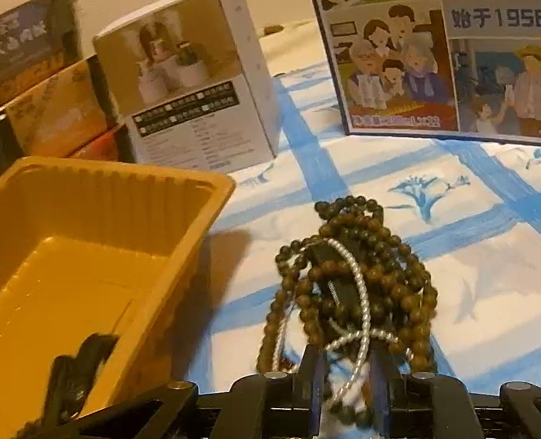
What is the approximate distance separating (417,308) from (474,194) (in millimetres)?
130

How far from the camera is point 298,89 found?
1.996 ft

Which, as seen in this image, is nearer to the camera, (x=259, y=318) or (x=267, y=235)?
(x=259, y=318)

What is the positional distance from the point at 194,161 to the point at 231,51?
12.0 cm

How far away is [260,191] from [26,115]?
0.835 feet

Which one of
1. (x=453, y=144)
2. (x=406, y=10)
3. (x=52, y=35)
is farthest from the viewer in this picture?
(x=52, y=35)

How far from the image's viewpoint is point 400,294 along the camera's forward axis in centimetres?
19.5

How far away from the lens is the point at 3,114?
14.19 inches

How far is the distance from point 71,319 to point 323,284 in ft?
0.623

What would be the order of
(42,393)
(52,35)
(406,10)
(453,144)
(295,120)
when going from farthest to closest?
1. (295,120)
2. (52,35)
3. (453,144)
4. (406,10)
5. (42,393)

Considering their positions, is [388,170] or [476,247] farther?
[388,170]

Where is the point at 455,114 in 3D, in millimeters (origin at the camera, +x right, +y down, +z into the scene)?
(155, -93, 340)

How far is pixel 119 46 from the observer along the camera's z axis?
37.7 cm

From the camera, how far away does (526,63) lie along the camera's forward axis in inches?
10.83

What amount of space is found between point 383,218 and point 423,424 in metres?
0.220

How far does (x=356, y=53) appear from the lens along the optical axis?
14.40 inches

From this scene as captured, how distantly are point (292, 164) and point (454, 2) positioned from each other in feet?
0.668

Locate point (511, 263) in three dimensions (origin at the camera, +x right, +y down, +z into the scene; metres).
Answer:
(0.133, 0.023, 0.214)

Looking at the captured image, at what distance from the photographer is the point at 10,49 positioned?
1.166ft

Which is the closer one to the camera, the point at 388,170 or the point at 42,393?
the point at 42,393

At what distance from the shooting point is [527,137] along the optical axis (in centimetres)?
30.7

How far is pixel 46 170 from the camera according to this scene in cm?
33.1

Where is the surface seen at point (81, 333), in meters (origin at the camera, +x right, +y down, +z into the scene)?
(-0.134, 0.075, 0.276)
